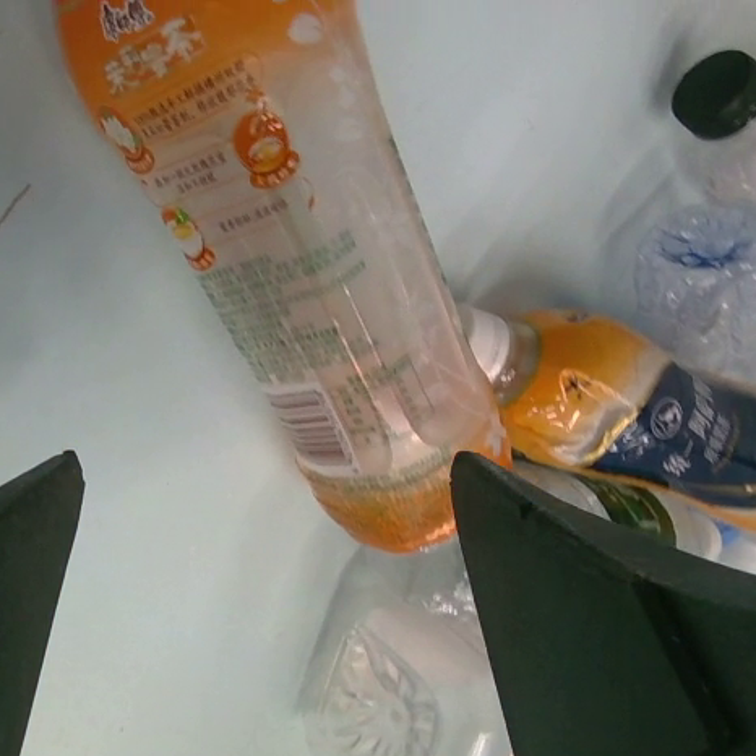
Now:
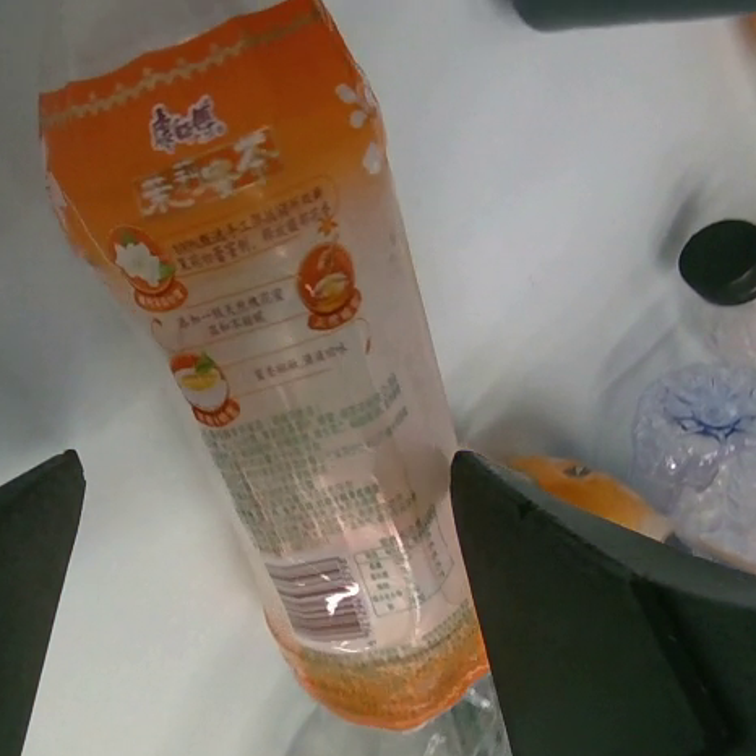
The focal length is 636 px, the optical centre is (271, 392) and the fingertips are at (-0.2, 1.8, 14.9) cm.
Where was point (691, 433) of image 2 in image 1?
[690, 267]
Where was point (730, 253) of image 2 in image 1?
[720, 84]
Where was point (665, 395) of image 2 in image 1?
[663, 237]
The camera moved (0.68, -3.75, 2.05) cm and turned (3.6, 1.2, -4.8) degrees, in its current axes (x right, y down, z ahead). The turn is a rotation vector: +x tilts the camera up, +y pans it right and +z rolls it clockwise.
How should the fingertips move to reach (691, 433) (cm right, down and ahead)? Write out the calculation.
In image 1: (690, 267)
Lens distortion: small
Without the rotation = (690, 267) rotated by (-3.6, -1.2, 4.8) degrees = (675, 343)
Shift in y = 343 − 433 = -90 px
Pixels from centre = 343 − 392 = -49 px
Depth = (focal length × move down − pixels from centre × move ahead) ÷ shift = (636 × (-3.75) − (-49) × 2.05) ÷ (-90) = (-2385 − (-100.45)) ÷ (-90) = -2284.55 ÷ (-90) = 25.4 cm
Right of the camera ≈ 17.0 cm
Down from the camera ≈ 1.7 cm
From the fingertips = (right, down, depth) − fingertips = (17.0, 1.7, 25.4) − (-0.2, 1.8, 14.9) = (17.2, -0.1, 10.5) cm
Between the fingers? no
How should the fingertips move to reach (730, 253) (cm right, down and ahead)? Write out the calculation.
In image 1: (720, 84)
Lens distortion: small
Without the rotation = (720, 84) rotated by (-3.6, -1.2, 4.8) degrees = (711, 172)
Shift in y = 172 − 253 = -81 px
Pixels from centre = 172 − 392 = -220 px
Depth = (focal length × move down − pixels from centre × move ahead) ÷ shift = (636 × (-3.75) − (-220) × 2.05) ÷ (-81) = (-2385 − (-451)) ÷ (-81) = -1934 ÷ (-81) = 23.9 cm
Right of the camera ≈ 17.5 cm
Down from the camera ≈ -5.3 cm
From the fingertips = (right, down, depth) − fingertips = (17.5, -5.3, 23.9) − (-0.2, 1.8, 14.9) = (17.7, -7.1, 9.0) cm
Between the fingers? no
